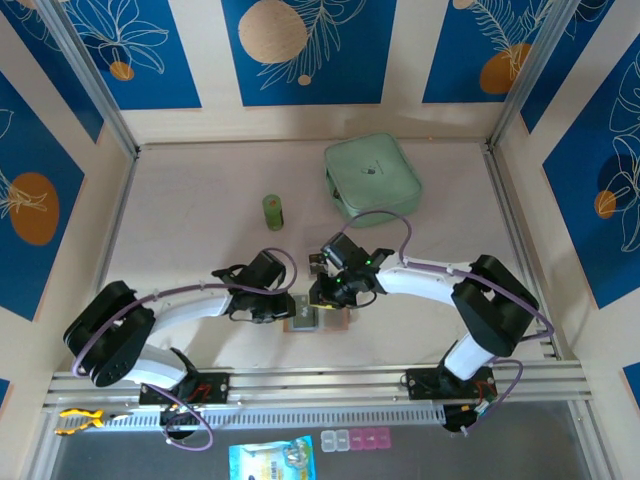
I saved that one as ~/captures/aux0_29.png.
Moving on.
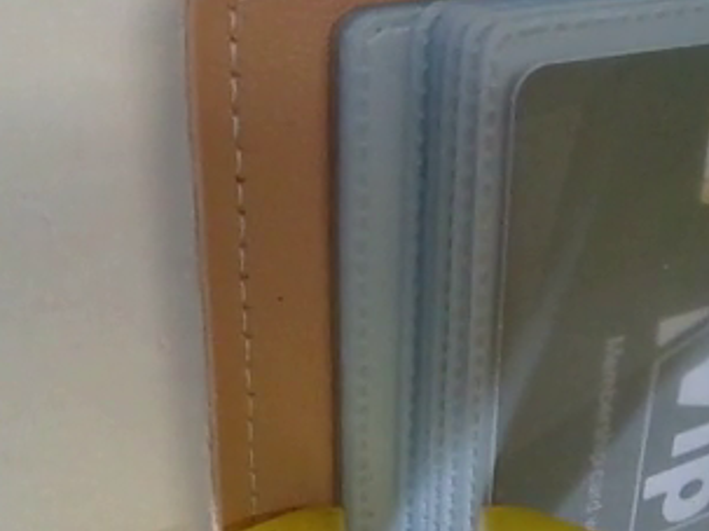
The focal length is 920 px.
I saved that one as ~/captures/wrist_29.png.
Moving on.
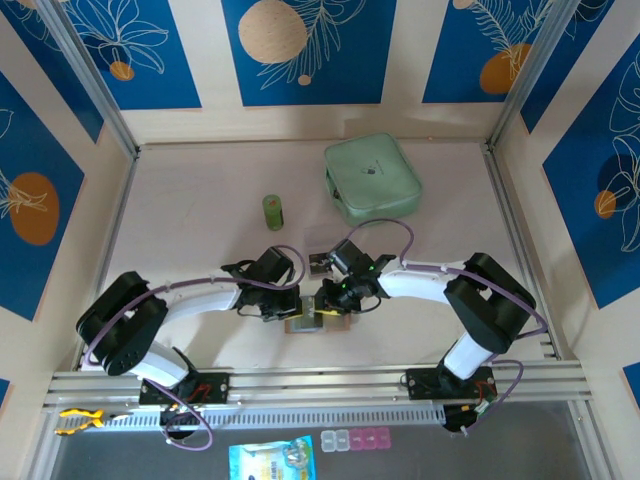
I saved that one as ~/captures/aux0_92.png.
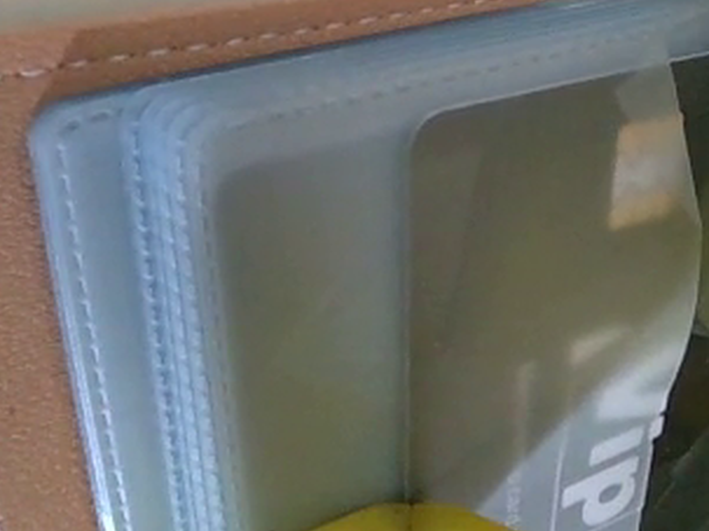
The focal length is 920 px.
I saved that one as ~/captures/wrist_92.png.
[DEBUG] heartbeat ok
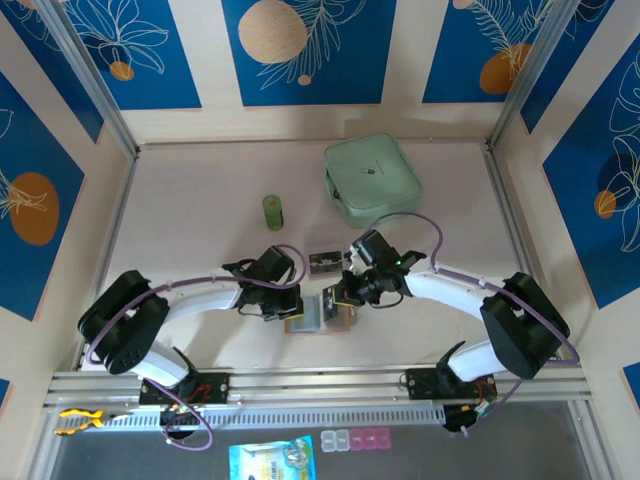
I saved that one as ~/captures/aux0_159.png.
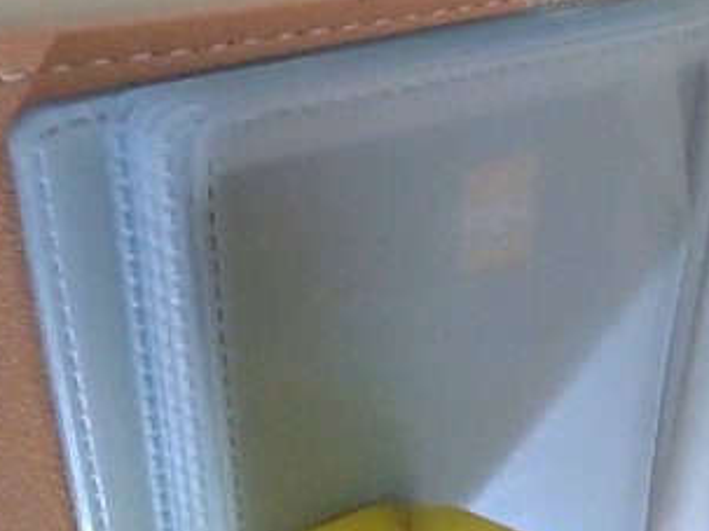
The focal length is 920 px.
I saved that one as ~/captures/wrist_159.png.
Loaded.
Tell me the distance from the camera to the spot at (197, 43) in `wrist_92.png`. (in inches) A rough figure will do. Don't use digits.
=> three inches
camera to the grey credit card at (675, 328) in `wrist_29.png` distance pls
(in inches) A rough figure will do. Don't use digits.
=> four inches
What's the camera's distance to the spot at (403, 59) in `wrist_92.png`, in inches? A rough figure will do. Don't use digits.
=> three inches
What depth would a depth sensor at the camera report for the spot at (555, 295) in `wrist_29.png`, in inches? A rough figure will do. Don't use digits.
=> three inches
